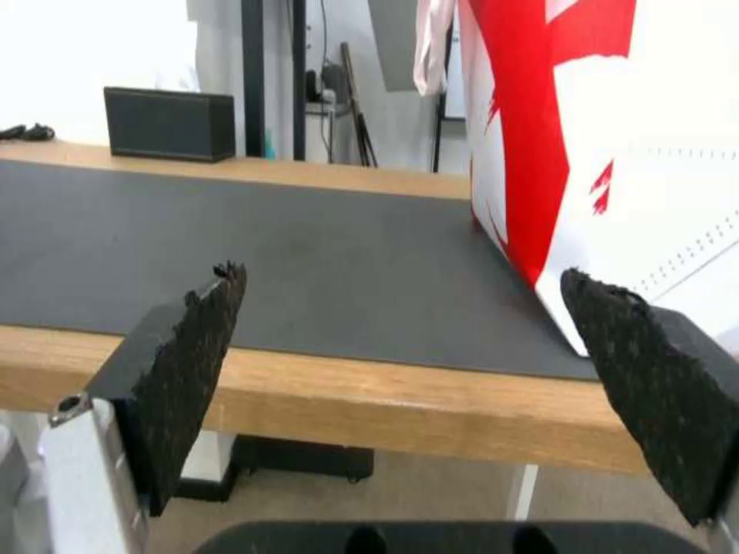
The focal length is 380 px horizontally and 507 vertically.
* **the spot at pixel (188, 241) camera depth (cm):** 36
* **d(the spot at pixel (372, 114), the spot at pixel (660, 408)) (cm):** 296
* **distance from the spot at pixel (188, 241) to the spot at pixel (164, 86) (cm):** 51
* **the spot at pixel (164, 86)-the spot at pixel (709, 484) closer to camera:** spot at pixel (709, 484)
* **real distance the spot at pixel (709, 484) to the spot at pixel (270, 204) (cm):** 48
* **the spot at pixel (372, 114) observed depth (cm):** 288
* **depth reading for the spot at pixel (270, 204) (cm):** 50
